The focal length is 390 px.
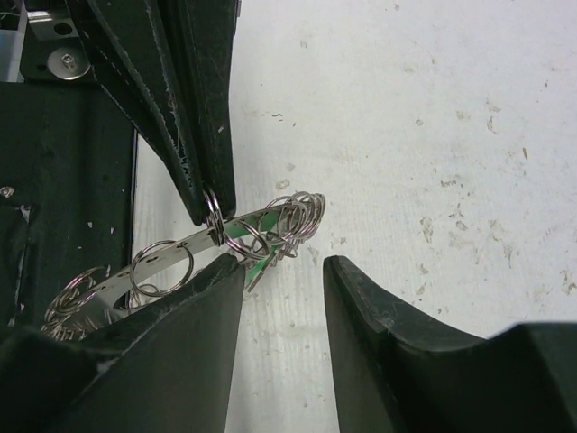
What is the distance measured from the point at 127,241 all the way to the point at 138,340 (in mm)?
215

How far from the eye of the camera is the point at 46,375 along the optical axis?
0.036 metres

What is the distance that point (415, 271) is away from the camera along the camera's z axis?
303 mm

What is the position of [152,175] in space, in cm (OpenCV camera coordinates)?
(-9.9, -3.0, 28.7)

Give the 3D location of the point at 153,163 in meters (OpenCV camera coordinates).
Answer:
(-0.100, -0.039, 0.290)

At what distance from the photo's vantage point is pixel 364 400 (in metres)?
0.076

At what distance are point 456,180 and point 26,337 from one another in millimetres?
353

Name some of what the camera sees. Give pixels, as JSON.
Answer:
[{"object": "tiny green-tagged keys", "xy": [259, 254]}, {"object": "large silvery metal keyring", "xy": [294, 215]}]

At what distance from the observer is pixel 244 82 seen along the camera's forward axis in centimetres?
33.0

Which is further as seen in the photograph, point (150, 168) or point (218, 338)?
point (150, 168)

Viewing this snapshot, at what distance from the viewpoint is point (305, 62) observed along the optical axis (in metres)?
0.350

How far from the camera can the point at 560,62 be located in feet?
1.377

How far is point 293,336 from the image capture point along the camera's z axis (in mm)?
269

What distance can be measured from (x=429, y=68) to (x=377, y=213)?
6.66 inches

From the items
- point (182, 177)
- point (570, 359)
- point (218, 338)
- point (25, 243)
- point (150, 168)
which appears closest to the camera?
point (570, 359)

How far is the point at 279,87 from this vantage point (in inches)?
13.18

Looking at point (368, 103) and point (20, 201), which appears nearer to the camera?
point (20, 201)

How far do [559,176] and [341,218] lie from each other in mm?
227
